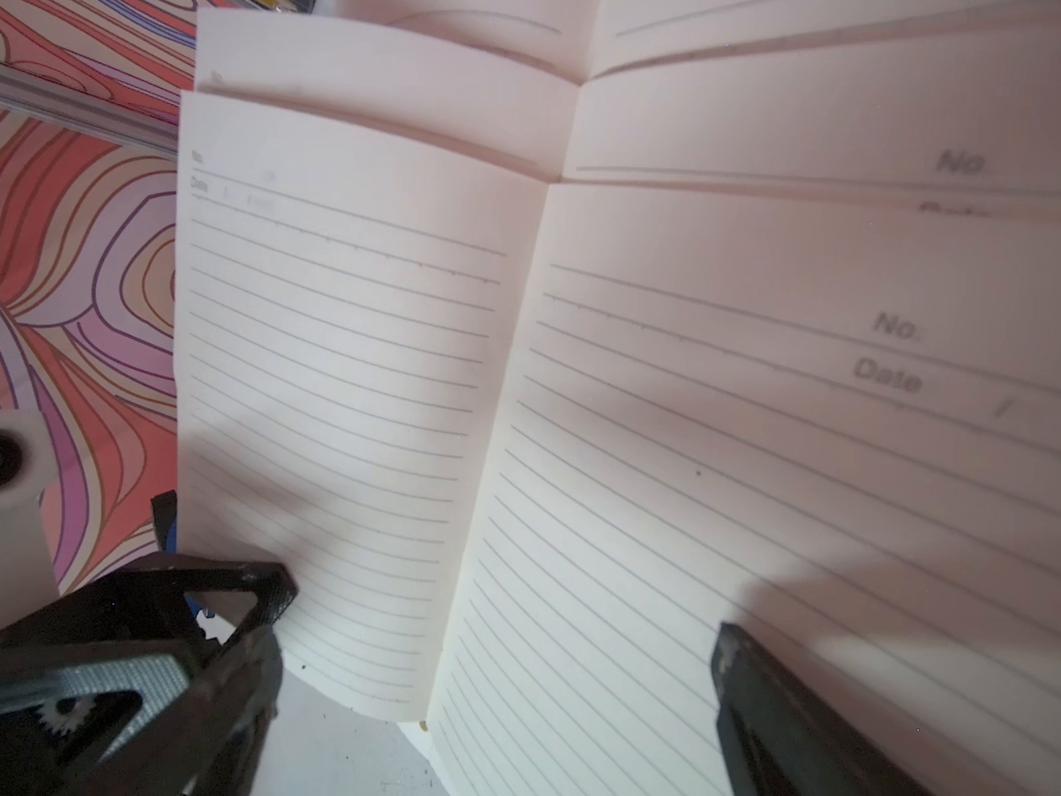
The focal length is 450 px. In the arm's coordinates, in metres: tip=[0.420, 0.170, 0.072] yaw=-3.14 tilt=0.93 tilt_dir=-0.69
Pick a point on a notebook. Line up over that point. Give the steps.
Notebook: pixel (628, 490)
Spot straight below the gripper: (622, 597)
Gap right in the image ≈ 0.004 m
Gap up in the image ≈ 0.029 m
Image right, in the arm's axes = (cos(yaw), sin(yaw)) = (cos(-3.14), sin(-3.14)) = (-1.000, -0.002)
Image up, in the arm's axes = (-sin(yaw), cos(yaw)) = (0.002, -1.000)
Move = gap right * image right + gap up * image up = 0.004 * (-1.000, -0.002) + 0.029 * (0.002, -1.000) = (-0.004, -0.029) m
Goal = tip + move = (0.420, 0.170) + (-0.004, -0.029) = (0.416, 0.141) m
Distance to move = sqrt((-0.004)^2 + (-0.029)^2) = 0.029 m
Lined up to begin with (within 0.02 m)? 0.029 >= 0.02, so no
